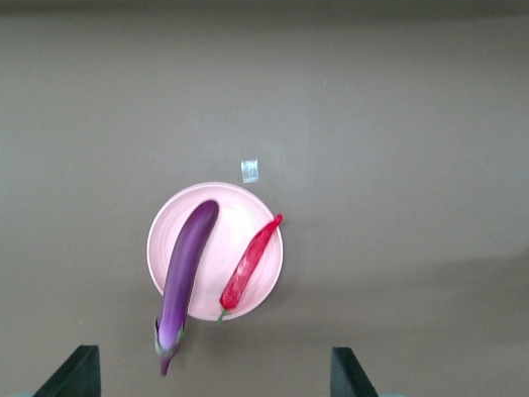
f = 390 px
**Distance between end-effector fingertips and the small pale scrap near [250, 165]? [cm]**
Approximately 43.4 centimeters.

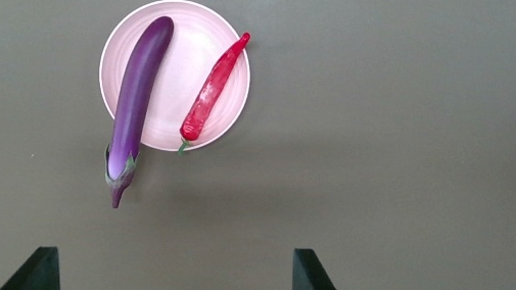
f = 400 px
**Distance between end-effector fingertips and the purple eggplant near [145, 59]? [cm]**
Approximately 35.1 centimeters.

